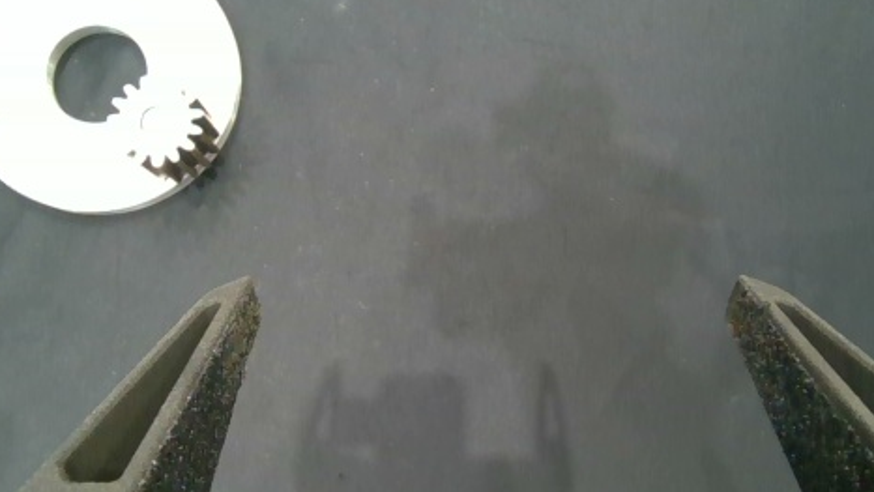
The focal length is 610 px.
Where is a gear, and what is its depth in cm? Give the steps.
Pixel: (160, 118)
Edge pixels: (141, 163), (186, 94)
Size in pixels = √((186 − 141)² + (163 − 94)²) = 82 px
True size ≈ 3.9 cm
Depth = focal length × true size ÷ size in pixels = 610 × 3.9 ÷ 82 = 29.0 cm
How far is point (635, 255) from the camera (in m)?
0.311
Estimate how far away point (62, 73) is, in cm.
30.7
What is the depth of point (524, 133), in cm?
31.4
